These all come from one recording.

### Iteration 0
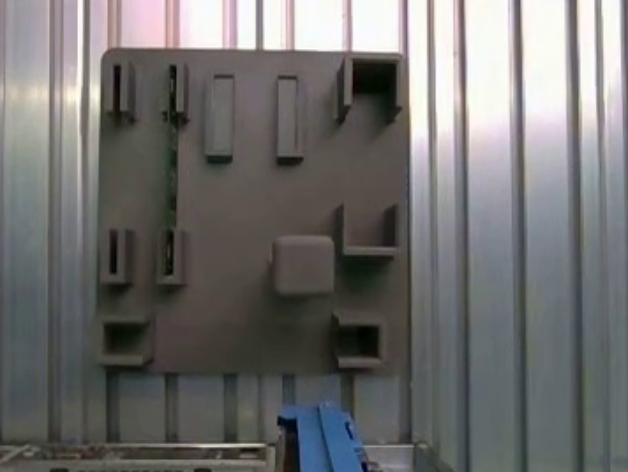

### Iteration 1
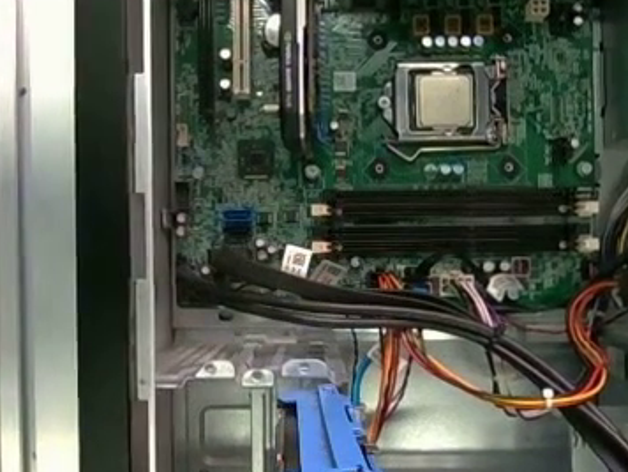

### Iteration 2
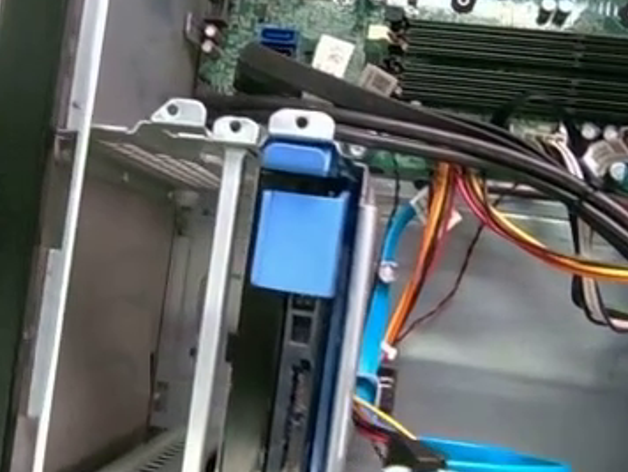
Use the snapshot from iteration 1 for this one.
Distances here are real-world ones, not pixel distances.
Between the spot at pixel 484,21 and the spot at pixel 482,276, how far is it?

0.144 m

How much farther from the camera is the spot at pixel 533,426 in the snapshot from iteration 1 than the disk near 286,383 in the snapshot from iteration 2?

0.228 m

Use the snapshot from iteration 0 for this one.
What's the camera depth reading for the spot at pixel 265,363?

0.461 m

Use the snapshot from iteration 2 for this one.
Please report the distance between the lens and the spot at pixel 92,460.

0.258 m

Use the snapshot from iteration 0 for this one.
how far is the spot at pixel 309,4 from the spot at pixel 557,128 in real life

0.192 m

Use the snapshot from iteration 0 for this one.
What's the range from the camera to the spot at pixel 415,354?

0.476 m

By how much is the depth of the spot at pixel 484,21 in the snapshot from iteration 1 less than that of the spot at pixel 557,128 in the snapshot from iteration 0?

0.089 m

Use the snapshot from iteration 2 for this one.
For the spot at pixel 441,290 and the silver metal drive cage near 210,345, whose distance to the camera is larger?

The spot at pixel 441,290

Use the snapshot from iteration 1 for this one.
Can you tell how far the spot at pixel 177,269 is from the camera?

0.393 m

